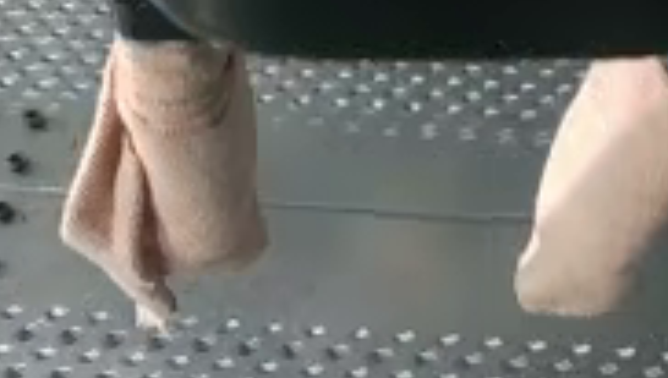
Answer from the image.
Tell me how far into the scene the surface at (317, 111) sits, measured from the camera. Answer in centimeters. 59.0 cm
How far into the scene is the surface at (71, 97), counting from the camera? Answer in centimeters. 59.4 cm
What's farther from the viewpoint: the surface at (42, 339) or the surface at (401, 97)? the surface at (401, 97)
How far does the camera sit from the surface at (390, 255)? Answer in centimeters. 53.5 cm
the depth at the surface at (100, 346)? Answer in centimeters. 50.2 cm
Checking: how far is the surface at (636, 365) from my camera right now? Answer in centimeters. 50.1 cm
